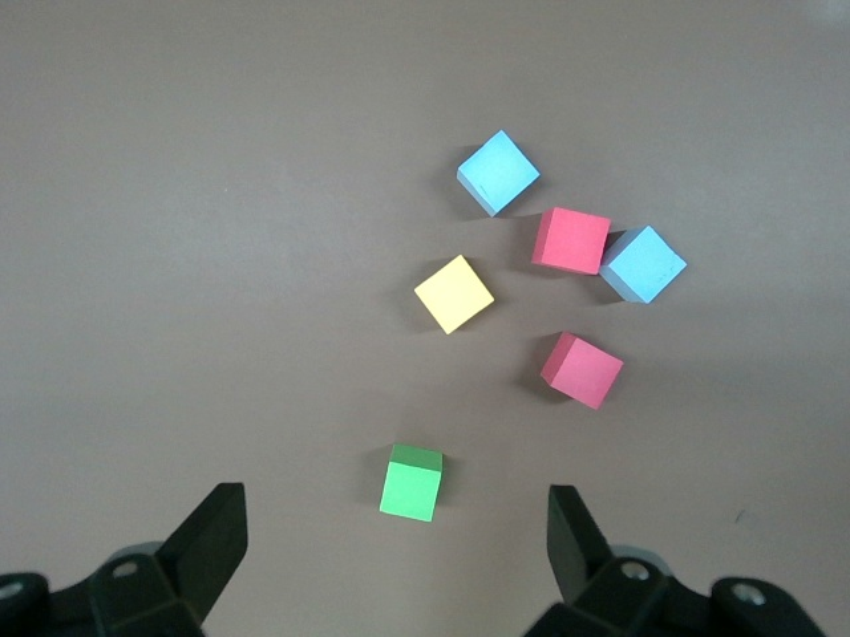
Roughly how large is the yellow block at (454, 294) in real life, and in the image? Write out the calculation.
Actual size ≈ 6.2 cm
Edge pixels: (430, 312), (477, 277)
Size in the image = √((477 - 430)² + (312 - 277)²) = 59 px
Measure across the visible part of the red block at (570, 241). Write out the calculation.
Actual size ≈ 6.1 cm
Edge pixels: (565, 270), (577, 213)
Size in the image = √((577 - 565)² + (270 - 213)²) = 58 px
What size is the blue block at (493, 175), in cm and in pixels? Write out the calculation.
Actual size ≈ 6.7 cm
Edge pixels: (473, 194), (521, 151)
Size in the image = √((521 - 473)² + (194 - 151)²) = 64 px
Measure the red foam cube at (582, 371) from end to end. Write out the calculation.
Actual size ≈ 7.1 cm
Edge pixels: (551, 354), (610, 386)
Size in the image = √((610 - 551)² + (386 - 354)²) = 67 px
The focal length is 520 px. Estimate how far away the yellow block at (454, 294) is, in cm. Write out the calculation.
Depth = focal length × actual size / size in the image = 520 × 6.2 / 59 = 54.6 cm
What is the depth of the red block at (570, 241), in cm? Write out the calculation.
Depth = focal length × actual size / size in the image = 520 × 6.1 / 58 = 54.7 cm
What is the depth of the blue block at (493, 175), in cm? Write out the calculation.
Depth = focal length × actual size / size in the image = 520 × 6.7 / 64 = 54.4 cm
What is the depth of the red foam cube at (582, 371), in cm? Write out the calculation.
Depth = focal length × actual size / size in the image = 520 × 7.1 / 67 = 55.1 cm
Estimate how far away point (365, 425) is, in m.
0.627
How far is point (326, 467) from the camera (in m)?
0.634
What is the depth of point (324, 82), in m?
0.581
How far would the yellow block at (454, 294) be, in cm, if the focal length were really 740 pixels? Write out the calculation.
Depth = focal length × actual size / size in the image = 740 × 6.2 / 59 = 77.8 cm
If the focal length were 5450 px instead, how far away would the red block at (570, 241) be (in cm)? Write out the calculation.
Depth = focal length × actual size / size in the image = 5450 × 6.1 / 58 = 573.2 cm
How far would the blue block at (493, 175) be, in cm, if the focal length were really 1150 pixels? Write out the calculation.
Depth = focal length × actual size / size in the image = 1150 × 6.7 / 64 = 120.4 cm
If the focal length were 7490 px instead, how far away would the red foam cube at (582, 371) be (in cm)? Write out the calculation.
Depth = focal length × actual size / size in the image = 7490 × 7.1 / 67 = 793.7 cm
